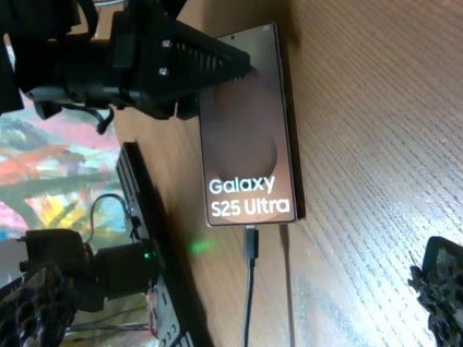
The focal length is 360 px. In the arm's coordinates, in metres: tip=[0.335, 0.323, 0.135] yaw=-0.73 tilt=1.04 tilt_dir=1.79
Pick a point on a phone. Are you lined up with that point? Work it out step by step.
Phone: pixel (245, 132)
Spot straight below the gripper: (462, 234)
Offset right in the picture: about -0.149 m
Offset up in the picture: about 0.067 m
Picture right, in the arm's axes = (cos(yaw), sin(yaw)) = (cos(-0.73), sin(-0.73)) = (0.745, -0.667)
Picture up, in the arm's axes = (-sin(yaw), cos(yaw)) = (0.667, 0.745)
Move = offset right * picture right + offset up * picture up = -0.149 * (0.745, -0.667) + 0.067 * (0.667, 0.745) = (-0.066, 0.149) m
New position = tip + move = (0.335, 0.323) + (-0.066, 0.149) = (0.269, 0.472) m
Distance to move = sqrt((-0.066)^2 + 0.149^2) = 0.163 m
Lined up (within 0.02 m)? 0.163 >= 0.02, so no
